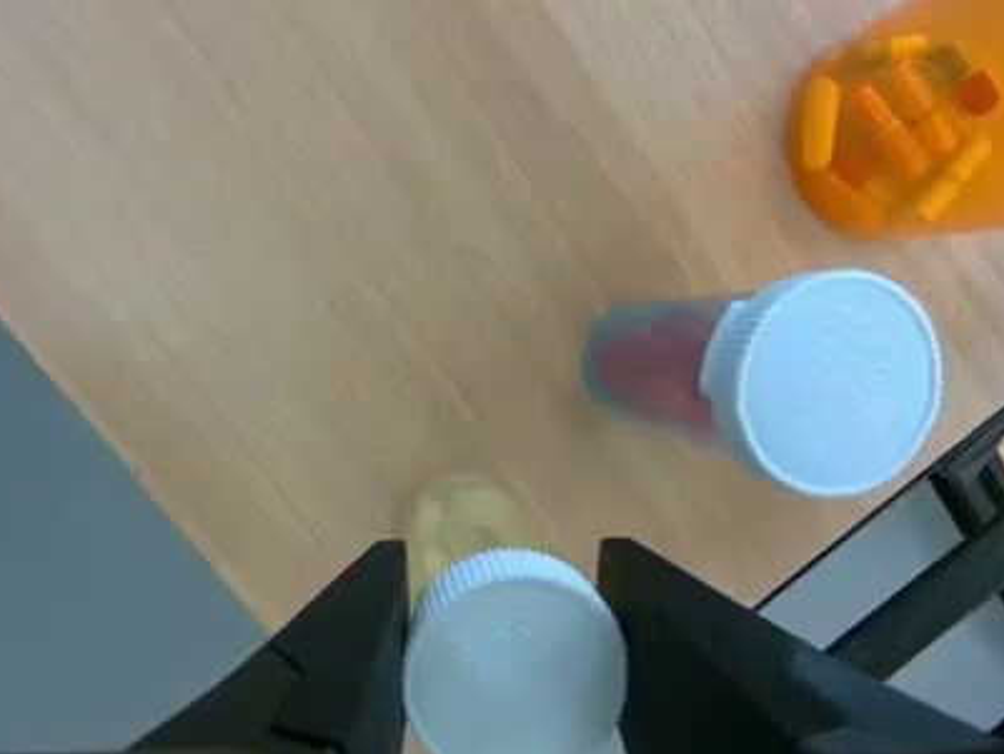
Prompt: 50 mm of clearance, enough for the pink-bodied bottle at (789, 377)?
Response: Yes.

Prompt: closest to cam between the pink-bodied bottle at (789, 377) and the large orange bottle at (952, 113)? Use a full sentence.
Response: Comparing the pink-bodied bottle at (789, 377) and the large orange bottle at (952, 113), the smaller distance from the camera belongs to the pink-bodied bottle.

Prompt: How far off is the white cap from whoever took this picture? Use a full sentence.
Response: Along the camera's viewing axis, the white cap is 92 mm out.

